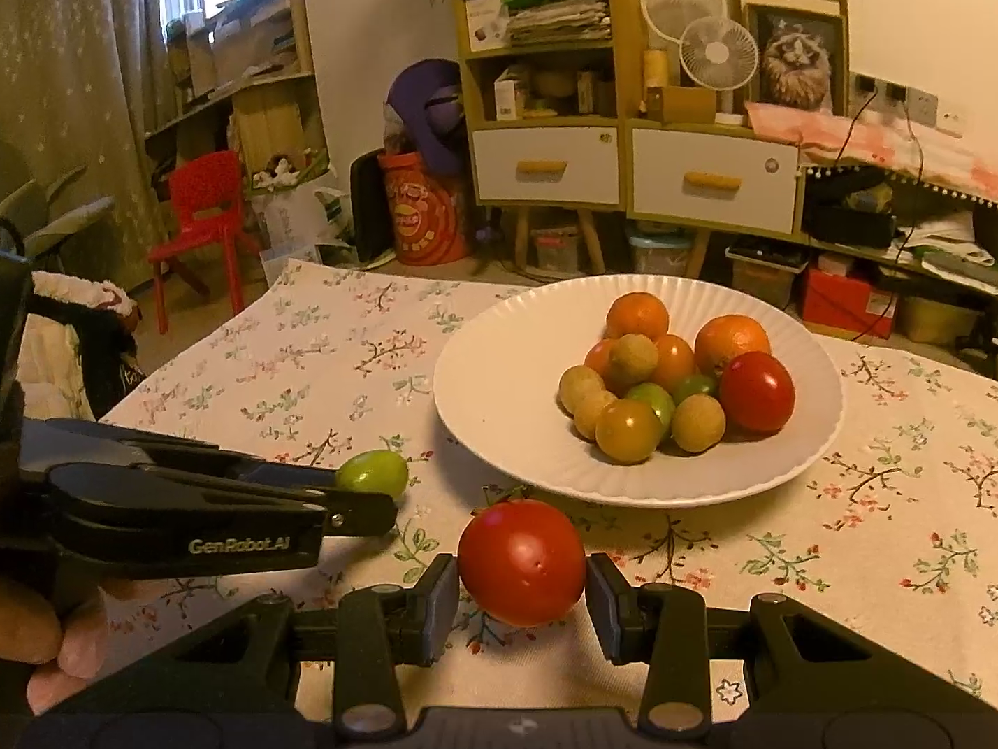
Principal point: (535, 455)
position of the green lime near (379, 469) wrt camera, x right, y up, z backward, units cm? [-6.0, -1.0, -21.7]
